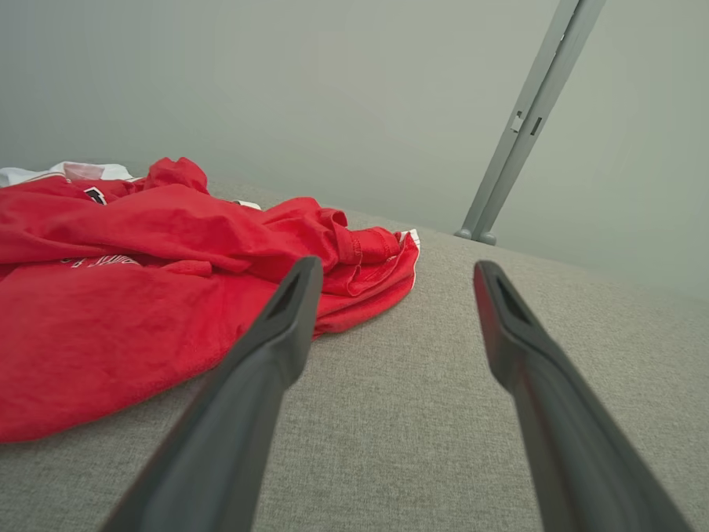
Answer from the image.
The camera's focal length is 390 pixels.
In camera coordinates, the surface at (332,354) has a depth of 255 mm.
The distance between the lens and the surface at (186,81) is 554 mm.
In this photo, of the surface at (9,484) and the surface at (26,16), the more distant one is the surface at (26,16).
